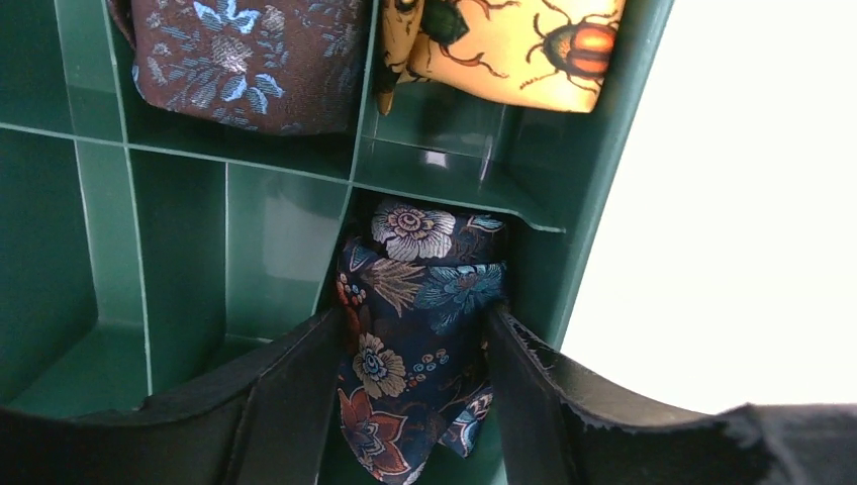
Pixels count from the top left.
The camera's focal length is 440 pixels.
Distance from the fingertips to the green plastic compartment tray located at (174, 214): 3 inches.
